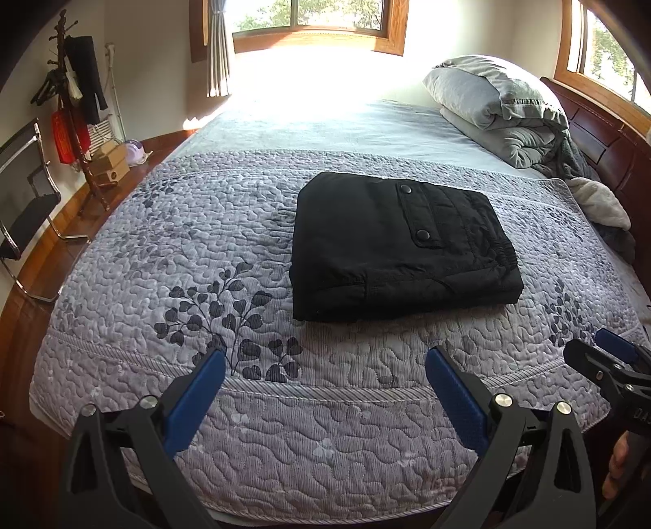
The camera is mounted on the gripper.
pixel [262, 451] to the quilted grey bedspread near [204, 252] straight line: 30.2 cm
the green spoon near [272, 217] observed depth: Not found
